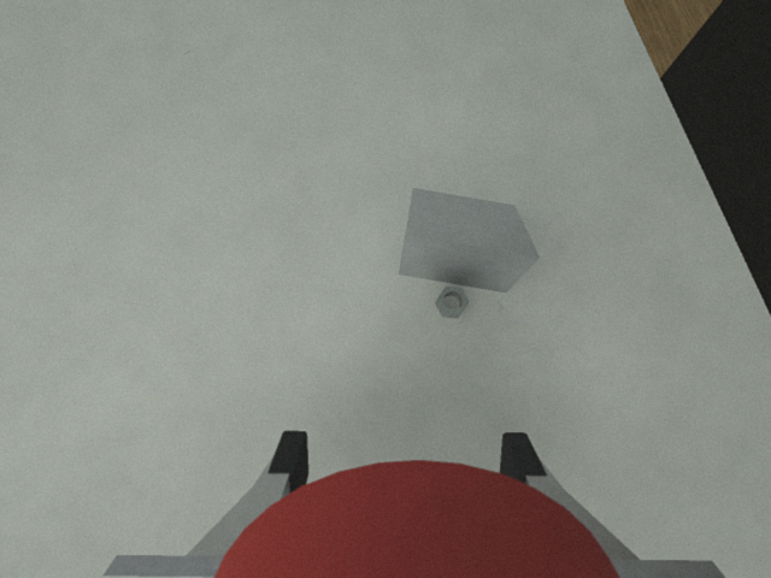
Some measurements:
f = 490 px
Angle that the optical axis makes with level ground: 72°
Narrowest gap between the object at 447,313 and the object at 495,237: 4 millimeters
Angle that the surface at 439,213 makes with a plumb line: 46°
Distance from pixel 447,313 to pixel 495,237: 51 millimeters
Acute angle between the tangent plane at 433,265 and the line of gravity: 0°
